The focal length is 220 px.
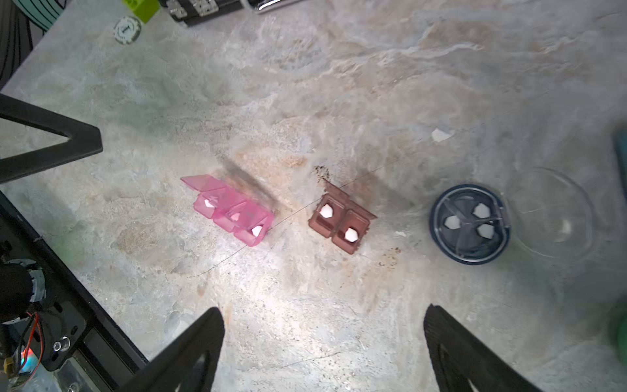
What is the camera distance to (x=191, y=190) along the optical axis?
0.894 ft

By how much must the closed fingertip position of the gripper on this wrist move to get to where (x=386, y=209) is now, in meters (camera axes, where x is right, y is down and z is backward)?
(0.074, -0.035, -0.150)

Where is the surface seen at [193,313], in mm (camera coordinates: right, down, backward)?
(-146, 130, -255)

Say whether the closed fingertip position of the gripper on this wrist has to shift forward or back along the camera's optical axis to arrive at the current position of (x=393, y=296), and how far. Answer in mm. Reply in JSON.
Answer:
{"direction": "forward", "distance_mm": 139}

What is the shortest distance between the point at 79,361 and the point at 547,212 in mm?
552

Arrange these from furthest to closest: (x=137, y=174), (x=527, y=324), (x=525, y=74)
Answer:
(x=137, y=174) > (x=525, y=74) > (x=527, y=324)

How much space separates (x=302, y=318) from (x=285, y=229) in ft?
0.305

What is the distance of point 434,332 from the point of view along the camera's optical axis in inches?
3.54

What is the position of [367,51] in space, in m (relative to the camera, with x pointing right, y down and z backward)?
(0.060, -0.163, -0.270)

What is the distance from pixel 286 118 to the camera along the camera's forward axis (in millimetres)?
269

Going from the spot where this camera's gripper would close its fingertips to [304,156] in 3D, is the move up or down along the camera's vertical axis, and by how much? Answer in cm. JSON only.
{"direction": "up", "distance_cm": 9.1}

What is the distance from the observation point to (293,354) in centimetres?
23.7

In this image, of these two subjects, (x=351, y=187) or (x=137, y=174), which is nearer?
(x=351, y=187)

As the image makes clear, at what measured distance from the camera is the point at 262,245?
0.254 meters

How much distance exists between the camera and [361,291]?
0.237 metres

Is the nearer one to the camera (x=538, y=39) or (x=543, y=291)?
(x=543, y=291)

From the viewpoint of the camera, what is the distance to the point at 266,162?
26.5cm

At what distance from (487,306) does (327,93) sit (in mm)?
277

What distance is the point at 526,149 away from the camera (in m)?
0.239

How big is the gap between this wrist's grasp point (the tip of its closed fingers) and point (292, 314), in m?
0.167

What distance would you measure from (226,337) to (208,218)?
0.127 meters

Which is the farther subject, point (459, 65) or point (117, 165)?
point (117, 165)

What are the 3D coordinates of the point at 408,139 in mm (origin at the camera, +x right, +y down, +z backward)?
(103, -58, -252)

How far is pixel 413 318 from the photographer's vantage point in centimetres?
22.9

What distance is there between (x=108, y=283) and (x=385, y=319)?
33.2cm

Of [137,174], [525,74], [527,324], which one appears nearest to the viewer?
[527,324]

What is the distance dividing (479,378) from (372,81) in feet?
0.875
